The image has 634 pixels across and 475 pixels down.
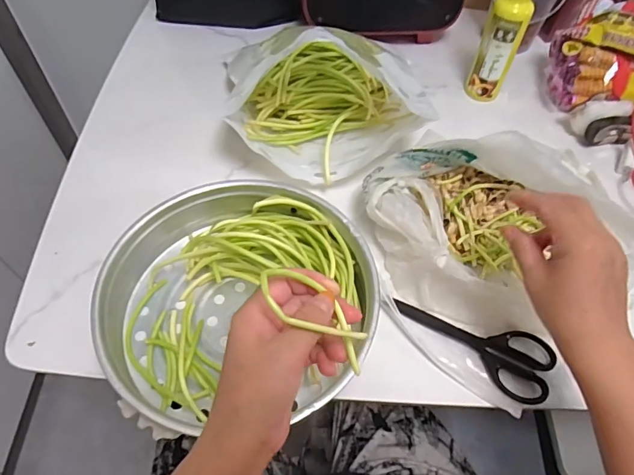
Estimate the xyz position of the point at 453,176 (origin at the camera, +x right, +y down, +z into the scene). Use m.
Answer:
(0.171, -0.076, 0.559)

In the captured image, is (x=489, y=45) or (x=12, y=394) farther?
(x=12, y=394)

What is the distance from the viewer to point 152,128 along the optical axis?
65.9 centimetres

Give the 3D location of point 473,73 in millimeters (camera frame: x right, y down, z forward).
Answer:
(234, -247, 671)

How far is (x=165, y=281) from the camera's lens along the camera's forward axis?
1.589 feet

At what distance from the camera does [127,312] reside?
45.8 cm

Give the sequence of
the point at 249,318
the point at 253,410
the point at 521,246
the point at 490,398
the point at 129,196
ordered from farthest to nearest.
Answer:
the point at 129,196 → the point at 490,398 → the point at 521,246 → the point at 249,318 → the point at 253,410

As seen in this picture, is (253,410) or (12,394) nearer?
(253,410)

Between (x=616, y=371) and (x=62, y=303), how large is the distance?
0.506 metres

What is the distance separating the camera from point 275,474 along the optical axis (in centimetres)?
59.2

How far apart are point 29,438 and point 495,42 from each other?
128.0cm

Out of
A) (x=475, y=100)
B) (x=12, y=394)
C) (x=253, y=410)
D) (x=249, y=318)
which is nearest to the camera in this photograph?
(x=253, y=410)

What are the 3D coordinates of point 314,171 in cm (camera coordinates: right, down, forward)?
(-0.3, -8.2, 55.5)

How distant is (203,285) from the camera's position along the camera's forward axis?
1.582 ft

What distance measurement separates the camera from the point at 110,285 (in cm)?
42.5

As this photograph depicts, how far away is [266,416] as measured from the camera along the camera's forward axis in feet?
0.854

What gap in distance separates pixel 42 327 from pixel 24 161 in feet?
2.504

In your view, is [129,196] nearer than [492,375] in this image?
No

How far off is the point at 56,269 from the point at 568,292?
50.1cm

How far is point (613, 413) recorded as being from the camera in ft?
1.013

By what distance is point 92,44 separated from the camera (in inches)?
45.11

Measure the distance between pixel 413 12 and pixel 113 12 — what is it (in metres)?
0.827

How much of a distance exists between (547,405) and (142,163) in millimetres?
568
